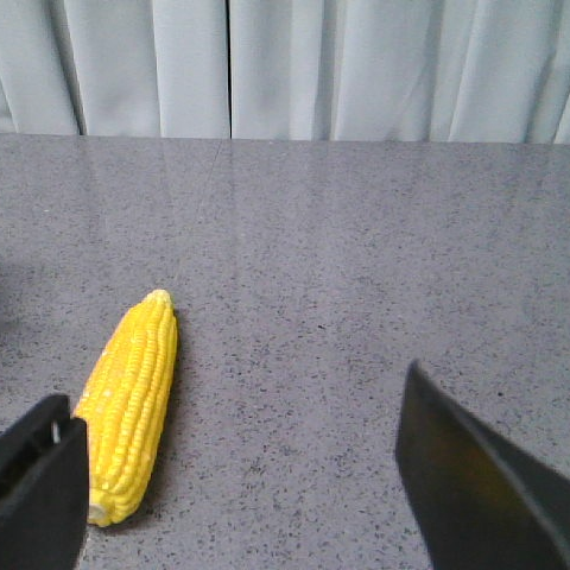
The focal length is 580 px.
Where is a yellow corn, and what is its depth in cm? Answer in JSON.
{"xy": [121, 406], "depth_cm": 32.1}
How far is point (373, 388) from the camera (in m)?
0.388
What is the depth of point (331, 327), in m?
0.439
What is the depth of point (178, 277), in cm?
49.9
